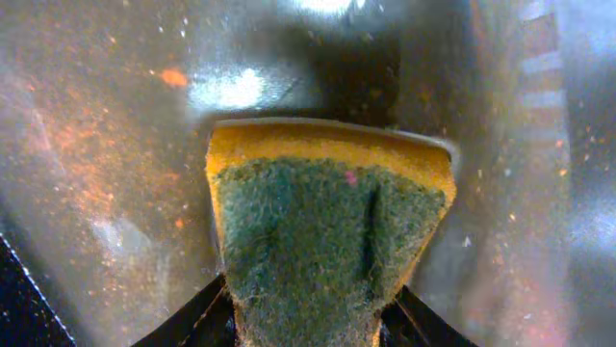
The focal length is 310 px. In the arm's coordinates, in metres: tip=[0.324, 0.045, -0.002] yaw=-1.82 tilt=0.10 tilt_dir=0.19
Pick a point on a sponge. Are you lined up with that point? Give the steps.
Sponge: at (332, 194)
Where the gripper would land: (304, 287)
Offset right in the picture ≈ 0.007 m
Offset up in the picture ≈ 0.038 m
Picture right, in the arm's axes = (cos(yaw), sin(yaw)) = (cos(-1.82), sin(-1.82)) = (-0.247, -0.969)
Picture up, in the arm's axes = (-sin(yaw), cos(yaw)) = (0.969, -0.247)
Move = offset right · picture right + offset up · picture up = 0.007 · (-0.247, -0.969) + 0.038 · (0.969, -0.247) = (0.035, -0.016) m
Goal = tip + move = (0.324, 0.045) + (0.035, -0.016) = (0.359, 0.029) m
Length of the move = √(0.035² + (-0.016)²) = 0.038 m
Lined up (within 0.02 m)? 0.038 ≥ 0.02, so no
